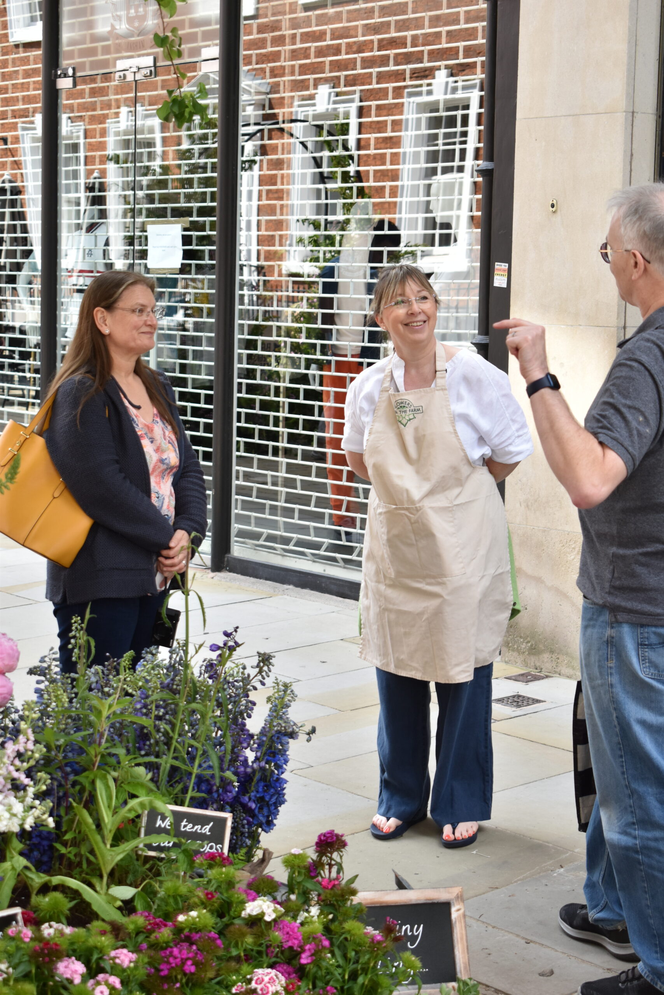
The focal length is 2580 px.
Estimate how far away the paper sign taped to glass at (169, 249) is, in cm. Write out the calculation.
Edges: (166, 218), (166, 273)
Physical size ~ 24.7 cm
Size in the image = 273 - 218 = 55 px
Depth = focal length * physical size / size in the image = 2580 * 24.7 / 55 = 1158.7 cm
